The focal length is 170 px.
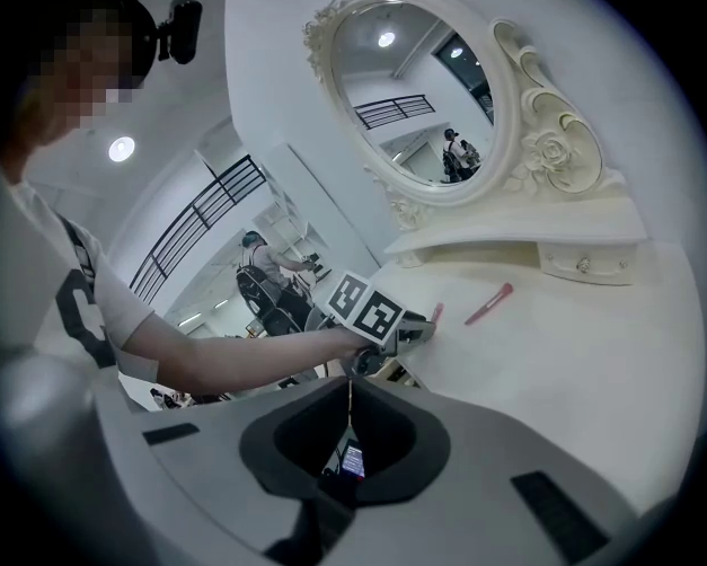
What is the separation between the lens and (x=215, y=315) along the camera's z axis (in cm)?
387.1

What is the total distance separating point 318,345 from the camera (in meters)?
0.246

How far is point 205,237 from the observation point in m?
2.847

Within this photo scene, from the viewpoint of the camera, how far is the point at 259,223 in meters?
3.286

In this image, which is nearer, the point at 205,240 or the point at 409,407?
the point at 409,407

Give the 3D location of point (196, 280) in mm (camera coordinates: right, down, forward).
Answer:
(-3514, -111, 3014)

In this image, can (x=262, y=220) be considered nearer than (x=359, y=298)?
No

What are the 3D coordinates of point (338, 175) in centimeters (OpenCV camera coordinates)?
(-8.5, -64.1, 92.2)

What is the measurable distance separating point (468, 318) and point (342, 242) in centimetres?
115.2

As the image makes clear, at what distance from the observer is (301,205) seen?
1216 mm

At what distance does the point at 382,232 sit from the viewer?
100.2 centimetres

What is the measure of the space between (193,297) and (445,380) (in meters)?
5.250

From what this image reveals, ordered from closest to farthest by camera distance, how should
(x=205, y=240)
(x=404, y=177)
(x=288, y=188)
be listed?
1. (x=404, y=177)
2. (x=288, y=188)
3. (x=205, y=240)

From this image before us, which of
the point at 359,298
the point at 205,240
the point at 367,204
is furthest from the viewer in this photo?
the point at 205,240

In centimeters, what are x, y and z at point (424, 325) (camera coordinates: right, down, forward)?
(12.7, 7.5, 28.6)

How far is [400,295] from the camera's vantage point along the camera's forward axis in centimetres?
51.8

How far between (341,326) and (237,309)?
15.986ft

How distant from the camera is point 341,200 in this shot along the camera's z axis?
3.763ft

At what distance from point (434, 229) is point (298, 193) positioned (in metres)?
1.092

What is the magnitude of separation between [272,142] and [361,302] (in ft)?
6.621

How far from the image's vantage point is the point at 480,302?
288mm

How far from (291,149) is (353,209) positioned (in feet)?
2.481

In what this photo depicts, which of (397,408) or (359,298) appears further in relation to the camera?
(359,298)
